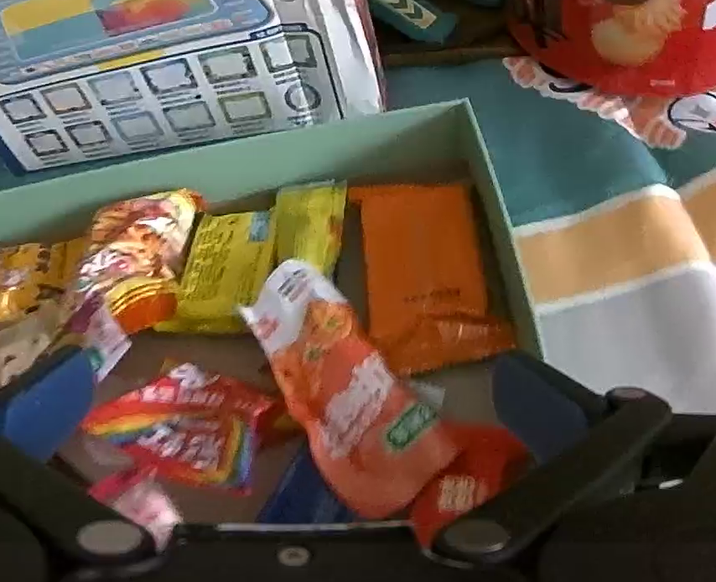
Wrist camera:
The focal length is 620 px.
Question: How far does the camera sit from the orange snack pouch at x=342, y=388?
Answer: About 261 mm.

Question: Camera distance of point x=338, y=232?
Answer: About 320 mm from the camera.

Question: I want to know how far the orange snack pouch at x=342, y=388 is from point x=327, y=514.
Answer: approx 54 mm

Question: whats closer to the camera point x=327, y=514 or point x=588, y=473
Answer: That's point x=588, y=473.

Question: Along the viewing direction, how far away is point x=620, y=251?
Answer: It's roughly 309 mm from the lens.

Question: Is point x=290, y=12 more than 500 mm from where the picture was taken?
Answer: no

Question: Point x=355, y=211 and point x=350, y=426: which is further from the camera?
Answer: It's point x=355, y=211.

